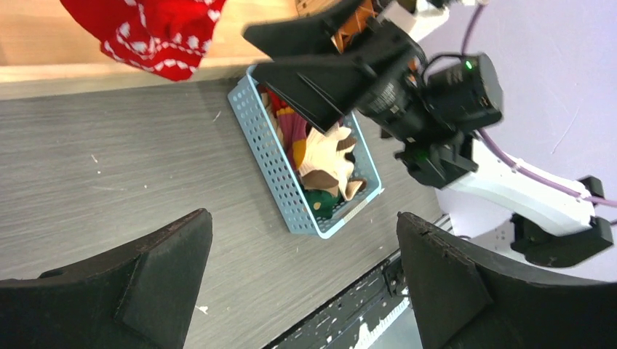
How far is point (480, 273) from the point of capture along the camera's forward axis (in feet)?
0.252

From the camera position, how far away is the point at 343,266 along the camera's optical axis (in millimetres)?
646

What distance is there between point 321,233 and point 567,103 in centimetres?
68.7

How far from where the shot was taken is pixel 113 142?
40.2 centimetres

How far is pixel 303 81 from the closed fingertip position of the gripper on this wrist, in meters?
0.134

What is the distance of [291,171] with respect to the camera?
0.482m

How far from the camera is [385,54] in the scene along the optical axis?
0.232m

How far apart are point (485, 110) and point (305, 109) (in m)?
0.170

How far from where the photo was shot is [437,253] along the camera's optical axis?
10.1 centimetres

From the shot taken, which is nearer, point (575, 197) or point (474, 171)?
point (474, 171)

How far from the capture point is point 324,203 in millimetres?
561

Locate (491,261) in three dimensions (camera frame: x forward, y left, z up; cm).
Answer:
(8.4, -4.9, -2.3)

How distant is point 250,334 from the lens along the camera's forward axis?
481mm

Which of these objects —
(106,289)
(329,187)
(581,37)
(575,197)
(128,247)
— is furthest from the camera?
(581,37)

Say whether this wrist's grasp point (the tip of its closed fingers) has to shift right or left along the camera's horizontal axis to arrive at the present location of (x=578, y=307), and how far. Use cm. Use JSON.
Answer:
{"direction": "right", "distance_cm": 4.6}

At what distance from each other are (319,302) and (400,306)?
0.268m

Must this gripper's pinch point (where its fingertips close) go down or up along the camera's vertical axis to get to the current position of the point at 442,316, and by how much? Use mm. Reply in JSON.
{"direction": "down", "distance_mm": 26}

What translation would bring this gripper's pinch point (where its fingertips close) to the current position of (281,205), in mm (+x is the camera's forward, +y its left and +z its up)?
(395, 44, -32)

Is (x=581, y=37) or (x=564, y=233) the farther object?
(x=581, y=37)

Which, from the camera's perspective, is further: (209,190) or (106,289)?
(209,190)

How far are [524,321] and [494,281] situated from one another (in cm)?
1.1

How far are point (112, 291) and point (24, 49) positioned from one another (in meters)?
0.431

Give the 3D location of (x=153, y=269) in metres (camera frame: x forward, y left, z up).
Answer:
(0.092, 0.046, -0.027)

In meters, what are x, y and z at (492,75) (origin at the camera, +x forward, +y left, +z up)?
(0.284, -0.168, 0.093)

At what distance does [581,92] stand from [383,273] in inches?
24.22

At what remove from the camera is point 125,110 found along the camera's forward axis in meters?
0.419

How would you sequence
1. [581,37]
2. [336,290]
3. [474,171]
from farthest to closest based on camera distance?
1. [581,37]
2. [336,290]
3. [474,171]
